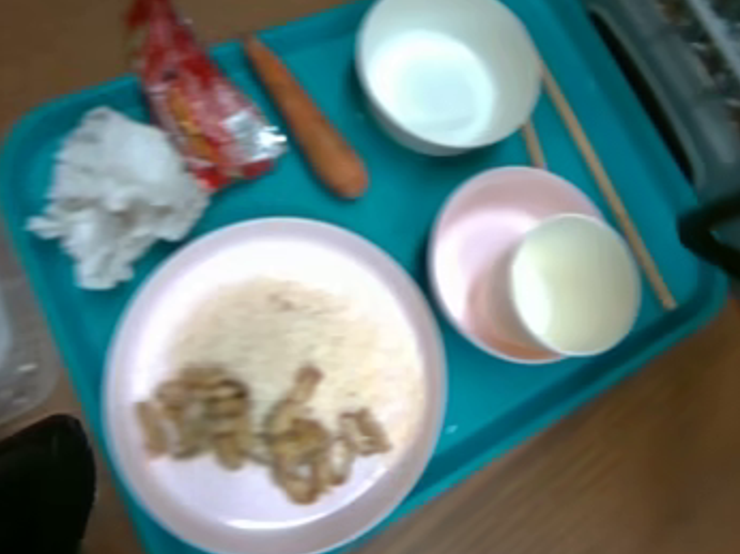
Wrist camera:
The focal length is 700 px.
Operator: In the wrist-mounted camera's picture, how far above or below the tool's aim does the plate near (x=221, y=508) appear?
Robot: down: 9.4 inches
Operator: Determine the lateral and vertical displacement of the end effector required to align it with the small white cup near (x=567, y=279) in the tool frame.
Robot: right: 3.1 inches, down: 5.2 inches
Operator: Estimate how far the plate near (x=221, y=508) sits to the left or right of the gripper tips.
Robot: left: 4.3 inches
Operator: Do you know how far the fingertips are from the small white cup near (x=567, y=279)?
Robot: 11.8 inches
